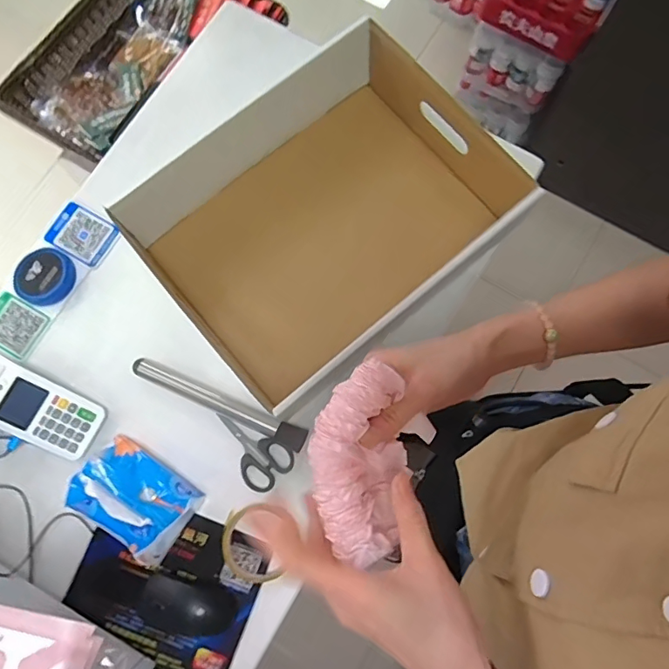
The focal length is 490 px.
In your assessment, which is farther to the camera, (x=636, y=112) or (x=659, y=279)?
(x=636, y=112)

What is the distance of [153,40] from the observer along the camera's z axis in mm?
905

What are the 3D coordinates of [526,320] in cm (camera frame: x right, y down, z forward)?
(14.5, -0.9, 37.0)

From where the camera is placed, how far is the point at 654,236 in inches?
56.37

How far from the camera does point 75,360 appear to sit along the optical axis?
0.645 metres

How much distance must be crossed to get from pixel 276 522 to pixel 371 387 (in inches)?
13.58

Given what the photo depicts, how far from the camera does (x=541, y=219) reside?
5.030 feet

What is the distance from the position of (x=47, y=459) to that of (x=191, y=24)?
2.423 feet

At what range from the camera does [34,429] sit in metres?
0.590

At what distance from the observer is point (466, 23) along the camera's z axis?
1.615 metres

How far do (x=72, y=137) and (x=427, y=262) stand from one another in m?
0.611

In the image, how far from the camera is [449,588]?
0.283 meters

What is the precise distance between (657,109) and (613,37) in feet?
0.802

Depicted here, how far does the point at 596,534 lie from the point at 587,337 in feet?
0.612

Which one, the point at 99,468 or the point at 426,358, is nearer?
the point at 426,358

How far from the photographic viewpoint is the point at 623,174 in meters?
1.434

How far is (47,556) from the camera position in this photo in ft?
1.919

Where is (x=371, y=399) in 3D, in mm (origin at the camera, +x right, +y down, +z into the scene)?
(24, 43, 321)

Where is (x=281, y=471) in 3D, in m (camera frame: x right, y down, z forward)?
(-0.066, 0.173, 0.606)

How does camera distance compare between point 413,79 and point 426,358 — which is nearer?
point 426,358

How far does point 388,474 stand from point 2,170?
211.3cm

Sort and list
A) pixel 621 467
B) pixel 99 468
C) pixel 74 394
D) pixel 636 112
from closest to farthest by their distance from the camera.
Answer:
pixel 621 467
pixel 99 468
pixel 74 394
pixel 636 112

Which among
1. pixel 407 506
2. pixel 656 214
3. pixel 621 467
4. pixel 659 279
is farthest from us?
pixel 656 214
